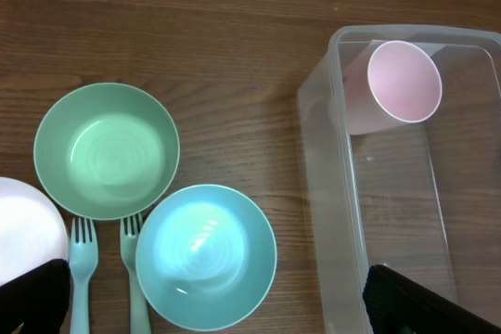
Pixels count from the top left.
Question: Where would you grab the green cup, its left or right side, to pull it out toward the nearest side edge of the image?
A) left
B) right
Answer: A)

Question: When listing objects in order starting from the image's left edge, does the green cup come after or before the gripper?
A) after
B) before
Answer: B)

